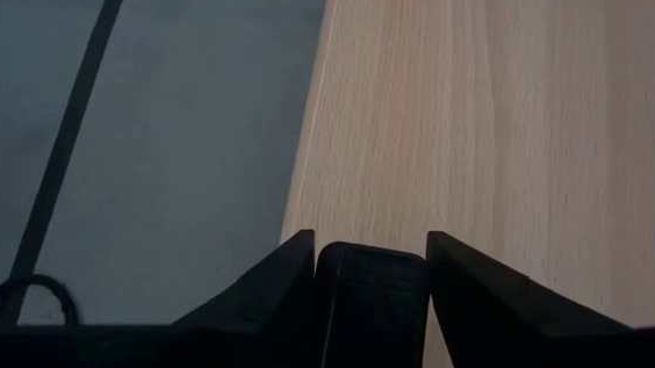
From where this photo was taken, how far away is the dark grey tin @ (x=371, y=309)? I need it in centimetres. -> 8.9 centimeters.
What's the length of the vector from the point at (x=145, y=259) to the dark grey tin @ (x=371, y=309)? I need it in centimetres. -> 119.2 centimeters.
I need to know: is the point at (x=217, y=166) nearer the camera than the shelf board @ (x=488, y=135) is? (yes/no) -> No.
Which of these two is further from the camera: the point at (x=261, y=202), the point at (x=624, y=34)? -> The point at (x=261, y=202).
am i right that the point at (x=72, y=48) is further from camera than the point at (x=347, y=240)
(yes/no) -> Yes.
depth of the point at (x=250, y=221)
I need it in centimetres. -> 112.7 centimeters.
